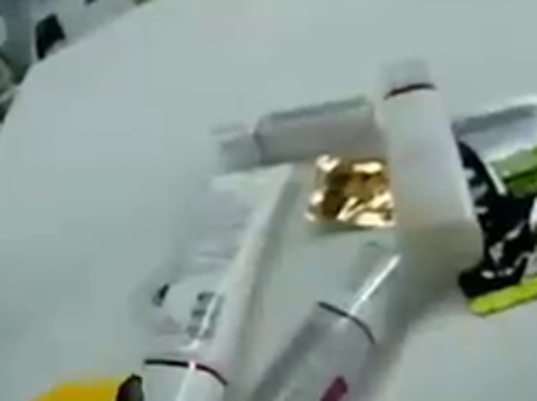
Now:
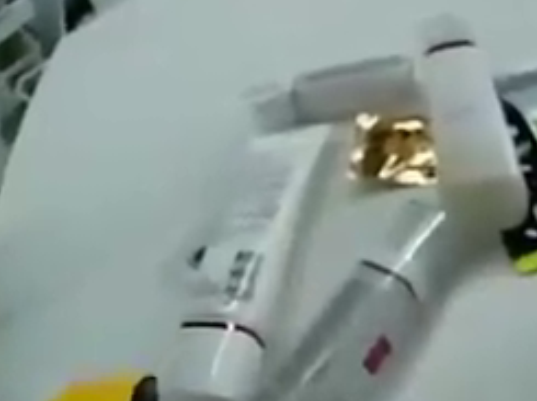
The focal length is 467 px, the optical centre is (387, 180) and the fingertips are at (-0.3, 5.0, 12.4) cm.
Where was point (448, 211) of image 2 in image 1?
[403, 254]
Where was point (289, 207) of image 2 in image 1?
[249, 247]
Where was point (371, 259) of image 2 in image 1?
[328, 301]
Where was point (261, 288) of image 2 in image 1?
[222, 328]
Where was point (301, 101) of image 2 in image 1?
[265, 141]
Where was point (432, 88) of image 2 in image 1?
[392, 131]
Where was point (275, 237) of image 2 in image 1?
[235, 278]
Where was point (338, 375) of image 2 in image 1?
out of view
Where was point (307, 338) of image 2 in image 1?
[267, 377]
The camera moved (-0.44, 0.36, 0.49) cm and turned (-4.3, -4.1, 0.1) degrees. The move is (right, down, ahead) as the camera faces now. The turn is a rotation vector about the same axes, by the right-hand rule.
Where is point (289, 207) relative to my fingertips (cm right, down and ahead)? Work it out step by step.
In image 1: (249, 247)
Lens distortion: small
With the camera's turn undone = (249, 247) rotated by (4.3, 4.1, -0.1) degrees = (286, 211)
Shift in y = 211 − 207 = 4 px, too small to triangulate
Estimated depth ≈ 24.2 cm
Right of the camera = (x − centre x) × depth / focal length = (289 − 387) × 24.2 / 467 = -5.1 cm
Down from the camera = (y − centre y) × depth / focal length = (207 − 180) × 24.2 / 467 = 1.4 cm
Offset = (right, down, depth) − fingertips = (-5.1, 1.4, 24.2) − (-0.3, 5.0, 12.4) = (-4.8, -3.6, 11.8) cm
Between the fingers? no
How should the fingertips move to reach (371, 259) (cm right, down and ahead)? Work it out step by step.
In image 1: (328, 301)
Lens distortion: small
With the camera's turn undone = (328, 301) rotated by (4.3, 4.1, -0.1) degrees = (363, 264)
Shift in x = 363 − 371 = -8 px, too small to triangulate
Estimated depth ≈ 19.7 cm
Right of the camera = (x − centre x) × depth / focal length = (371 − 387) × 19.7 / 467 = -0.7 cm
Down from the camera = (y − centre y) × depth / focal length = (259 − 180) × 19.7 / 467 = 3.3 cm
Offset = (right, down, depth) − fingertips = (-0.7, 3.3, 19.7) − (-0.3, 5.0, 12.4) = (-0.4, -1.7, 7.3) cm
Between the fingers? no
